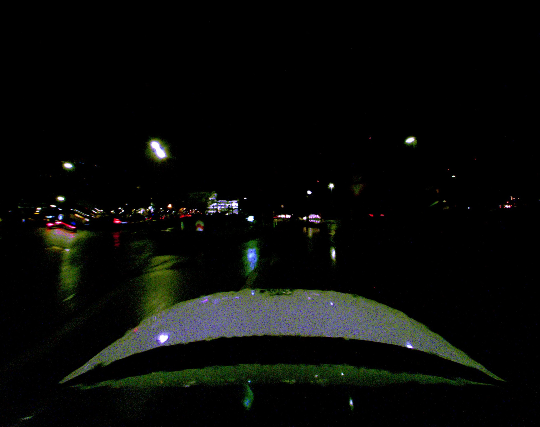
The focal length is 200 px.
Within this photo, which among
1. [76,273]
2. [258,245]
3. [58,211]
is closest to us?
[76,273]

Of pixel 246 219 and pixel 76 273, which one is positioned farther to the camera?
pixel 246 219

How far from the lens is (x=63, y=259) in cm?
728

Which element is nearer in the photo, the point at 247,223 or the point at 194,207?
the point at 194,207

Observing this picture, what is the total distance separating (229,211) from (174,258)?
26806 mm

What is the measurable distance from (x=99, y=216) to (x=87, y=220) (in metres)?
1.60

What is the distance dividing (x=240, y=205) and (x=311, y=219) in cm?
1214

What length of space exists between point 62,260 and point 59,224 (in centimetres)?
3372

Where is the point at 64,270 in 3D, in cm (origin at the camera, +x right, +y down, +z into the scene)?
(-598, 164, 577)

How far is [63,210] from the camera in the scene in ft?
108

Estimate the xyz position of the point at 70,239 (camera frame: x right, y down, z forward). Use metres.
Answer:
(-33.69, 4.46, 33.49)

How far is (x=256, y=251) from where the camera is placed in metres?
8.06

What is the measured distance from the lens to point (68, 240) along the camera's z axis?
33248 millimetres

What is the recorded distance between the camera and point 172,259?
7.01 metres

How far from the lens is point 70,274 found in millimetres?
5364

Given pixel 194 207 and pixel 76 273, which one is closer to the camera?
pixel 76 273

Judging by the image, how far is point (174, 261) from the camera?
678 centimetres

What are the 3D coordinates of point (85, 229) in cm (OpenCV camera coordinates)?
(-3248, 299, 3478)

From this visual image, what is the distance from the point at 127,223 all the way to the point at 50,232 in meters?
15.7

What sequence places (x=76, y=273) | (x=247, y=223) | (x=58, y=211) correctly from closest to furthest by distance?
(x=76, y=273)
(x=247, y=223)
(x=58, y=211)

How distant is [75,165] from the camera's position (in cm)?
3356

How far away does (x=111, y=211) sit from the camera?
1467 inches

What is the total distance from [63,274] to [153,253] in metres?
2.86
